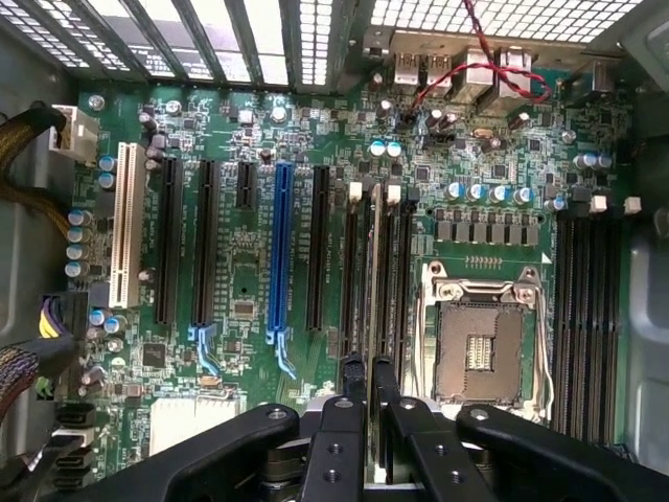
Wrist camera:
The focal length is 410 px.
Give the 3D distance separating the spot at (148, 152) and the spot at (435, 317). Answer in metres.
about 0.180 metres
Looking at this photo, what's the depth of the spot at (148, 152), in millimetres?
about 215 millimetres
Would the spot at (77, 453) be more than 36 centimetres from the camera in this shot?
no
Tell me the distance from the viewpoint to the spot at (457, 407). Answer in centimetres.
about 23.1 centimetres
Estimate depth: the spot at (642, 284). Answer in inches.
about 9.4 inches
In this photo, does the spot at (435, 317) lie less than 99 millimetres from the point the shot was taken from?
no
